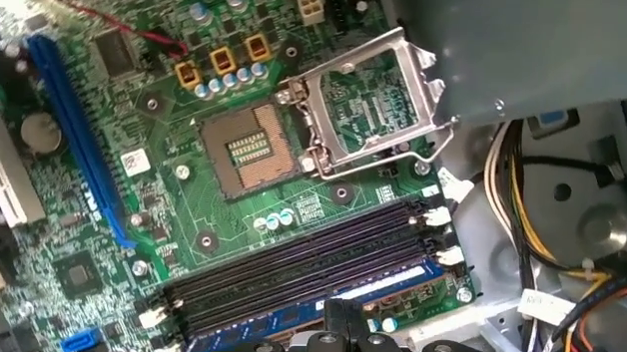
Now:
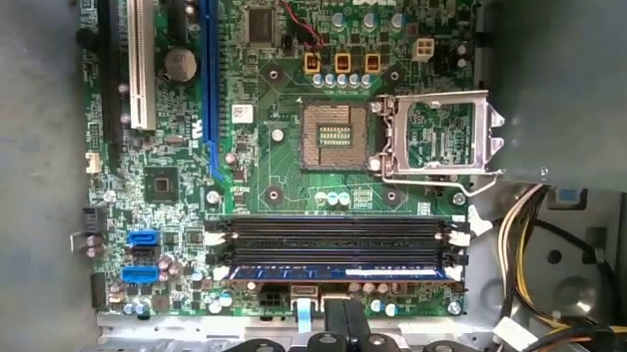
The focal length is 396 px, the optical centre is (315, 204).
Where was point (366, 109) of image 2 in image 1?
[273, 103]
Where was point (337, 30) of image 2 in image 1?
[204, 24]
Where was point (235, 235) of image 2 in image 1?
[179, 303]
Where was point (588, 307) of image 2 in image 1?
[624, 237]
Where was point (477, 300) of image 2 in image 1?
[489, 274]
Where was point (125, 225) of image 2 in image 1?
[57, 334]
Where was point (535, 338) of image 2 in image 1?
[571, 304]
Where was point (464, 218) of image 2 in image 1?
[437, 188]
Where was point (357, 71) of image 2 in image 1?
[245, 63]
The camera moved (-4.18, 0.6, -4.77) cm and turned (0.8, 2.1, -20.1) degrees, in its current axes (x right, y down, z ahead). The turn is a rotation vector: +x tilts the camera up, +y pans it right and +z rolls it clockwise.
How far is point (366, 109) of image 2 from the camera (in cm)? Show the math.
In image 1: (273, 103)
Lens distortion: small
With the camera's turn undone = (273, 103) rotated by (-0.8, -2.1, 20.1) degrees = (295, 98)
Shift in x = 295 - 366 = -71 px
Pixels from centre = 295 - 315 = -20 px
Depth = (focal length · move right - pixels from centre · move ahead) / shift = (396 · (-4.18) - (-20) · (-4.77)) / (-71) = (-1655.28 - 95.4) / (-71) = -1750.68 / (-71) = 24.7 cm
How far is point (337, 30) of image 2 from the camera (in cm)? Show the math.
In image 1: (204, 24)
Lens distortion: small
With the camera's turn undone = (204, 24) rotated by (-0.8, -2.1, 20.1) degrees = (257, -1)
Shift in x = 257 - 337 = -80 px
Pixels from centre = 257 - 315 = -58 px
Depth = (focal length · move right - pixels from centre · move ahead) / shift = (396 · (-4.18) - (-58) · (-4.77)) / (-80) = (-1655.28 - 276.66) / (-80) = -1931.94 / (-80) = 24.1 cm
